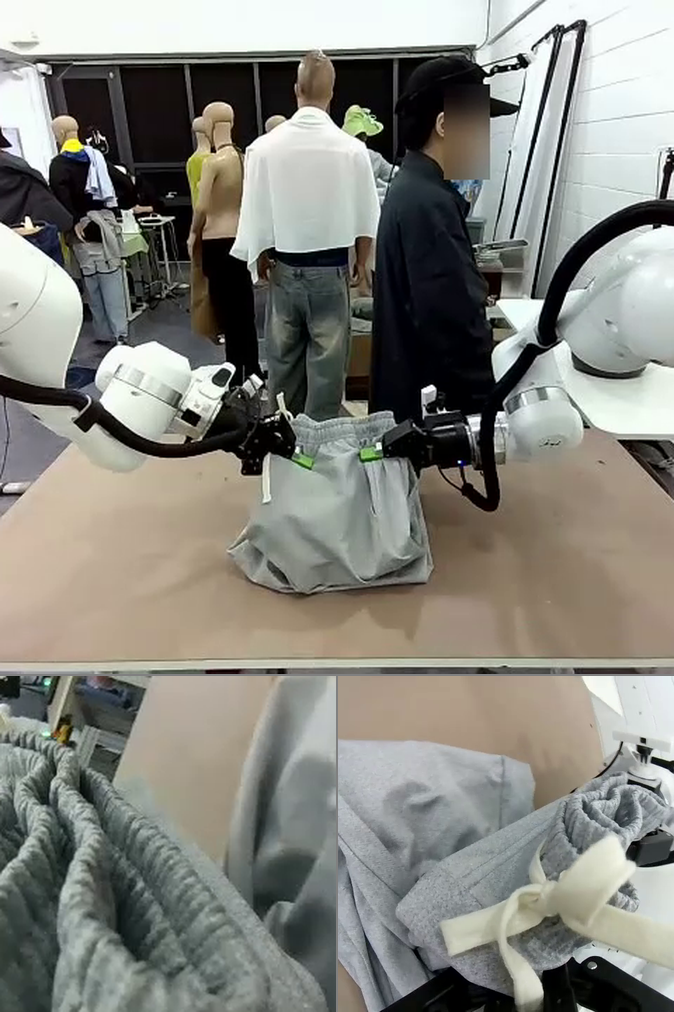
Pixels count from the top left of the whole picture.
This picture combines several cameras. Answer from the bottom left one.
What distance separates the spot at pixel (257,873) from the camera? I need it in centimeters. Roughly 31.6 cm.
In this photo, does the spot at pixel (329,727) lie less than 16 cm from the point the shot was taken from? No
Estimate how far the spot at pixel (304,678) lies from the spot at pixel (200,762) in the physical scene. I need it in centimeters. Around 16.8 cm.
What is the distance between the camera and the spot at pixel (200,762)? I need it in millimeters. It's about 472 mm away.
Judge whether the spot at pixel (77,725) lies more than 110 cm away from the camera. Yes
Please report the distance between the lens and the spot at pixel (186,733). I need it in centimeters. It's roughly 52.9 cm from the lens.
